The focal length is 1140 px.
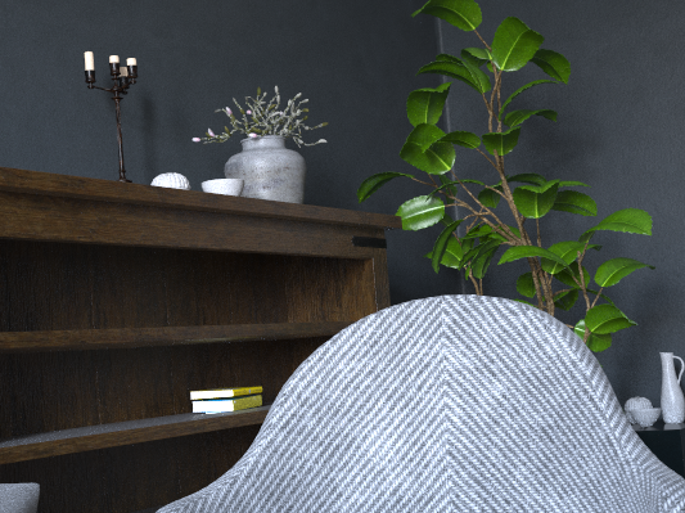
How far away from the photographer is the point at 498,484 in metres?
1.51

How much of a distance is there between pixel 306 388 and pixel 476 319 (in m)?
0.25

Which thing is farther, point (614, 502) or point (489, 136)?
point (489, 136)

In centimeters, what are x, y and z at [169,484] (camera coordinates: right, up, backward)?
(-49, -64, -321)

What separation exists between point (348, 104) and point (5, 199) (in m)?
2.20

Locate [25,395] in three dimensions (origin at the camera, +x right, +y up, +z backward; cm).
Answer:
(-78, -34, -281)

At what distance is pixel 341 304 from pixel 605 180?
5.04 ft

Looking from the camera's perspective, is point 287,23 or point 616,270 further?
point 287,23

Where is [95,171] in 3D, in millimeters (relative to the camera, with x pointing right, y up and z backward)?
(-681, 234, -3175)

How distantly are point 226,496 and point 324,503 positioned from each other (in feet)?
0.48

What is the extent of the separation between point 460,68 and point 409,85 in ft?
3.35

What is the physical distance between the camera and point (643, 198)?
4574 mm

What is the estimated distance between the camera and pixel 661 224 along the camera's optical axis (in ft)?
14.9

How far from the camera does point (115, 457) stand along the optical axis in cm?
304

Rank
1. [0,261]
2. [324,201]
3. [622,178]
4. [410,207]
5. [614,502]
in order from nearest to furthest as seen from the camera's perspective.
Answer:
[614,502]
[0,261]
[410,207]
[324,201]
[622,178]

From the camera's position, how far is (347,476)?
1.54m

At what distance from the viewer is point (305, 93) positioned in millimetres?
4120

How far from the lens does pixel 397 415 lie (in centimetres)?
156

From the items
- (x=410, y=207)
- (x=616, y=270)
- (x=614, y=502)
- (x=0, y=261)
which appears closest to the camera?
(x=614, y=502)

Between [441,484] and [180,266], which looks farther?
[180,266]

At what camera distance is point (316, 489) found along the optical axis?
5.01 ft

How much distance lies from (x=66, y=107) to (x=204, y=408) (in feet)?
2.96

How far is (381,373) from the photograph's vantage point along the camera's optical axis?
5.17 ft
